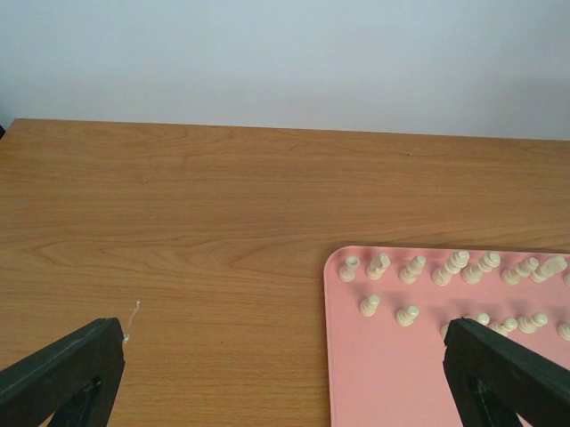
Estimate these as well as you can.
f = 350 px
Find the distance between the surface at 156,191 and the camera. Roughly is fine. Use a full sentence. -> Looking through the camera, the surface at 156,191 is about 16 inches away.
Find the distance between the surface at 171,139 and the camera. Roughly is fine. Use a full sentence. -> The depth at the surface at 171,139 is 18 inches.
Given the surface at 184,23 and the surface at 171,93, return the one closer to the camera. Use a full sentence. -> In the comparison between the surface at 184,23 and the surface at 171,93, the closer to the camera is the surface at 184,23.
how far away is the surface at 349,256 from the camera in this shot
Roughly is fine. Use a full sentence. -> From the lens, the surface at 349,256 is about 14 inches away.
